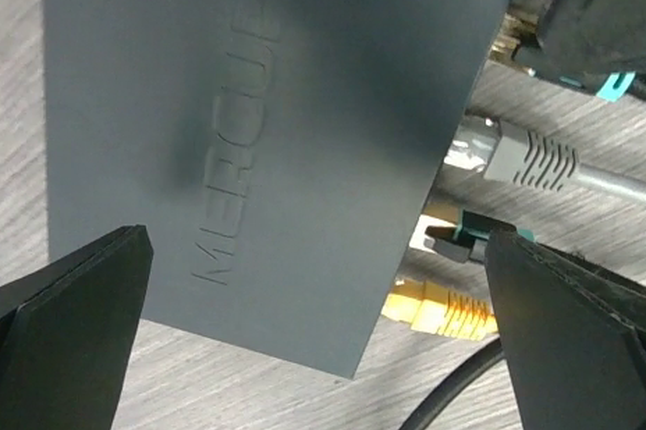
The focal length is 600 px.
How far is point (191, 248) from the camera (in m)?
0.17
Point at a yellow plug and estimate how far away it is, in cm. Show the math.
Position in the image: (443, 312)
Opposite edges: (436, 333), (445, 288)
Apparent size = sqrt((445 - 436)^2 + (333 - 288)^2) = 46 px
Physical size ≈ 1.4 cm
Depth = focal length * physical size / apparent size = 600 * 1.4 / 46 = 18.3 cm
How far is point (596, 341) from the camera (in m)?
0.09
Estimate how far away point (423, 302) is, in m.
0.18
